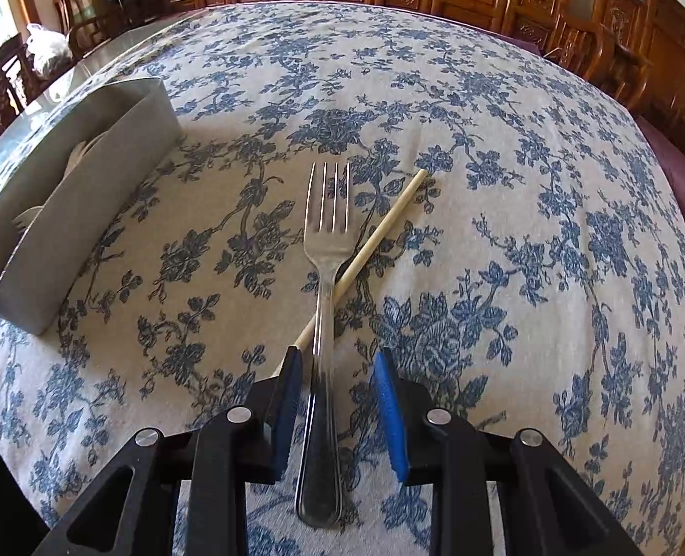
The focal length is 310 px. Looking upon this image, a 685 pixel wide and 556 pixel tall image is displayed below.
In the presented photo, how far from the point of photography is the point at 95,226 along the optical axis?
156 mm

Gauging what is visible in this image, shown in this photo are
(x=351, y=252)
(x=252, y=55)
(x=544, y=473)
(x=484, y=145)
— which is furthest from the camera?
(x=252, y=55)

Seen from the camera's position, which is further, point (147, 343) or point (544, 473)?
point (147, 343)

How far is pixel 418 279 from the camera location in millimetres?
153

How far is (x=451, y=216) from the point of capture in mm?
173

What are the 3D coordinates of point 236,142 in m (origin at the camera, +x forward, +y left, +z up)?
(0.204, 0.079, 0.101)

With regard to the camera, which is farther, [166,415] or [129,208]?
[129,208]

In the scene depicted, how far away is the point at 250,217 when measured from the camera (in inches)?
6.70

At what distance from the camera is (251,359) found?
133 mm

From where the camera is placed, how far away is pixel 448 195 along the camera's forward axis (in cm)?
18.1

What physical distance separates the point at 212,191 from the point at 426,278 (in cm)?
14.1

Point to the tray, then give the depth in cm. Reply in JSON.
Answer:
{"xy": [105, 164], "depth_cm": 14.7}

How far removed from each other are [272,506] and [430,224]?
6.44 inches

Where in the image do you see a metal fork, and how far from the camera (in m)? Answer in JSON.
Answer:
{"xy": [322, 294], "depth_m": 0.146}

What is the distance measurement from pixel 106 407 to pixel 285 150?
196mm

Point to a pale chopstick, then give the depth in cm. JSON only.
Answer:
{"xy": [381, 231], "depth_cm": 16.1}

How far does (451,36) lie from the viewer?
35.5 centimetres

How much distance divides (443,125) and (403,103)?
1.67 inches

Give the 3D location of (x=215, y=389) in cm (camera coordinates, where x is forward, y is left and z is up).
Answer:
(12.5, 5.8, -5.1)

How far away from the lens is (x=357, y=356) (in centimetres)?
13.4
